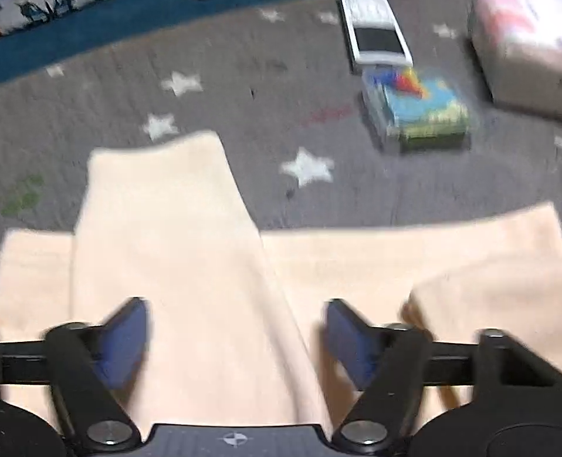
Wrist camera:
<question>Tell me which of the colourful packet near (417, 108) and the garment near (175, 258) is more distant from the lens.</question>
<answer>the colourful packet</answer>
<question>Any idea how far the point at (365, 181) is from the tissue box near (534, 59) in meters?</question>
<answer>about 0.156 m</answer>
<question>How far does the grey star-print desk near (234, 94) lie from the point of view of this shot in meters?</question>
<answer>about 0.283 m</answer>
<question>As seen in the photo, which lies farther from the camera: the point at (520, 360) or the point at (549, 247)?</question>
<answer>the point at (549, 247)</answer>
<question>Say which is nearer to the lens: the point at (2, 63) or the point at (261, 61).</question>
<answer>the point at (261, 61)</answer>
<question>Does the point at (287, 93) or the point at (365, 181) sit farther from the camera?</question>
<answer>the point at (287, 93)</answer>
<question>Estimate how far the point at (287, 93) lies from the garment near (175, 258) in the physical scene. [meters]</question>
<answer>about 0.152 m</answer>
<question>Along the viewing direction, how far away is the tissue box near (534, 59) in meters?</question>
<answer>about 0.243 m</answer>
